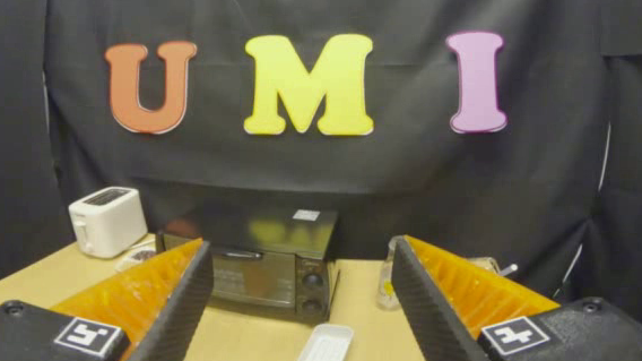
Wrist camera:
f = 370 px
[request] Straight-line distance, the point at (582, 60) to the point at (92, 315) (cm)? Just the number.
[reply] 120
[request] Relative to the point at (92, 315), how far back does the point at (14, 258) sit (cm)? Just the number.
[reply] 67
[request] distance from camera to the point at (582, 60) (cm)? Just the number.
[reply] 82
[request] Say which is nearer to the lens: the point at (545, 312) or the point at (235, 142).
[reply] point at (545, 312)
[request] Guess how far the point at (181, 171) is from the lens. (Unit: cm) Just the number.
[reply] 102
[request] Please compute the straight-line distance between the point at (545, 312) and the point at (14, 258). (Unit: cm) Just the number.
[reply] 118
